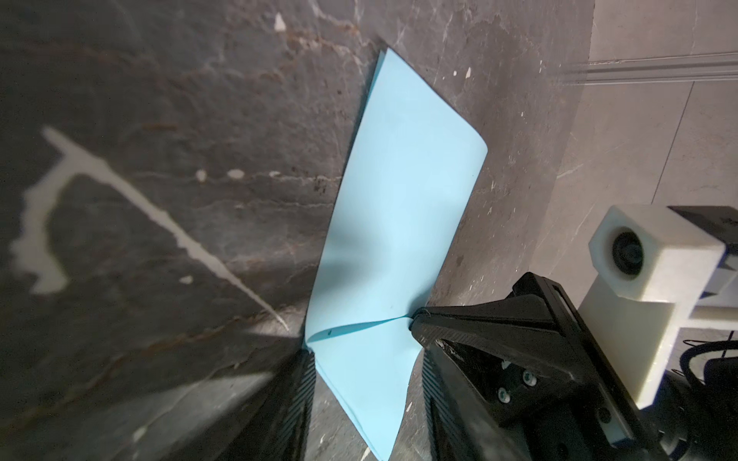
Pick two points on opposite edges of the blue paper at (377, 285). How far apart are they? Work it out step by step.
True size ≈ 14.3 cm
Edges: (341, 405), (436, 94)
Size in pixels = √((436 - 341)² + (405 - 94)²) = 325 px
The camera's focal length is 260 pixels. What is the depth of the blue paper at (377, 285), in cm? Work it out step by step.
Distance = focal length × true size / size in pixels = 260 × 14.3 / 325 = 11.4 cm
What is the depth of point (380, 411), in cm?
15.4
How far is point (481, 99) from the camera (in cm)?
16.0
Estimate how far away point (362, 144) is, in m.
0.091
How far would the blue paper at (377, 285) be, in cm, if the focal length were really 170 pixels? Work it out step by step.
Distance = focal length × true size / size in pixels = 170 × 14.3 / 325 = 7.5 cm
